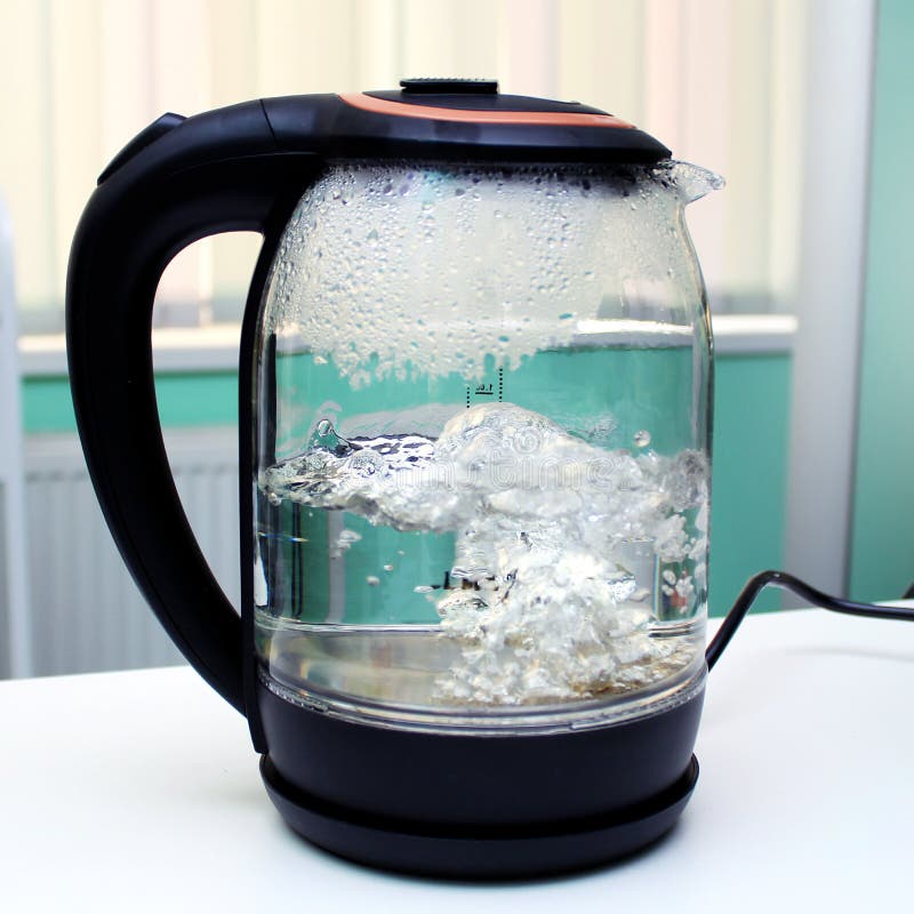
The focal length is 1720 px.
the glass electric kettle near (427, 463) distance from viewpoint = 536 mm
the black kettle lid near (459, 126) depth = 520 mm
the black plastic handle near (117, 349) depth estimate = 558 mm
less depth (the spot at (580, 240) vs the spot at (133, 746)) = the spot at (580, 240)
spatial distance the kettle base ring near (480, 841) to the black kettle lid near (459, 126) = 217 mm
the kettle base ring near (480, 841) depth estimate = 523 mm
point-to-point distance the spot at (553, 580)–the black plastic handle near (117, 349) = 160 mm
